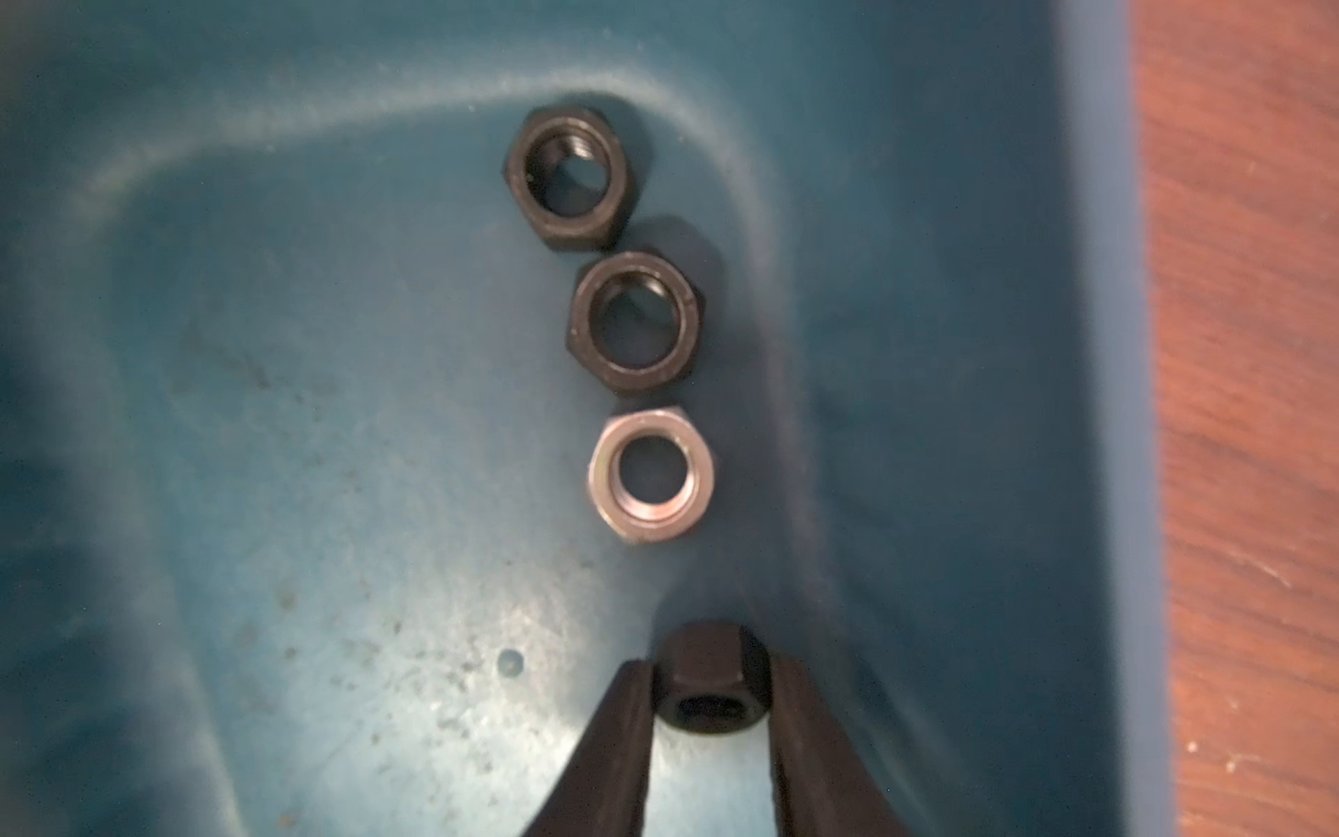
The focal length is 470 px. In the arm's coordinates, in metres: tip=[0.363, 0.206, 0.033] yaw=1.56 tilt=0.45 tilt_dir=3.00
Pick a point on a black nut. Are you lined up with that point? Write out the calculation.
Black nut: at (713, 667)
Spot straight below the gripper: (717, 694)
Offset right in the image ≈ -0.002 m
Offset up in the image ≈ 0.010 m
Image right, in the arm's axes = (cos(yaw), sin(yaw)) = (cos(1.56), sin(1.56)) = (0.011, 1.000)
Image up, in the arm's axes = (-sin(yaw), cos(yaw)) = (-1.000, 0.011)
Move = offset right × image right + offset up × image up = -0.002 × (0.011, 1.000) + 0.010 × (-1.000, 0.011) = (-0.010, -0.002) m
Target = tip + move = (0.363, 0.206) + (-0.010, -0.002) = (0.353, 0.204) m
Distance to move = √((-0.010)² + (-0.002)²) = 0.010 m
Lined up (within 0.02 m)? 0.010 < 0.02, so yes
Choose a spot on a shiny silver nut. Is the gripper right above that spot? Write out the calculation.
Shiny silver nut: at (644, 521)
Spot straight below the gripper: (717, 694)
Offset right in the image ≈ -0.015 m
Offset up in the image ≈ 0.033 m
Image right, in the arm's axes = (cos(yaw), sin(yaw)) = (cos(1.56), sin(1.56)) = (0.011, 1.000)
Image up, in the arm's axes = (-sin(yaw), cos(yaw)) = (-1.000, 0.011)
Move = offset right × image right + offset up × image up = -0.015 × (0.011, 1.000) + 0.033 × (-1.000, 0.011) = (-0.033, -0.015) m
Target = tip + move = (0.363, 0.206) + (-0.033, -0.015) = (0.330, 0.191) m
Distance to move = √((-0.033)² + (-0.015)²) = 0.036 m
Lined up (within 0.02 m)? 0.036 ≥ 0.02, so no
